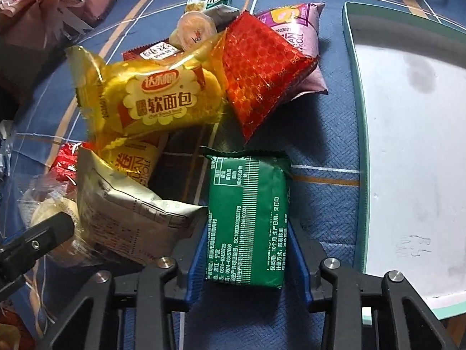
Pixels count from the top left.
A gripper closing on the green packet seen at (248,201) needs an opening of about 40mm.
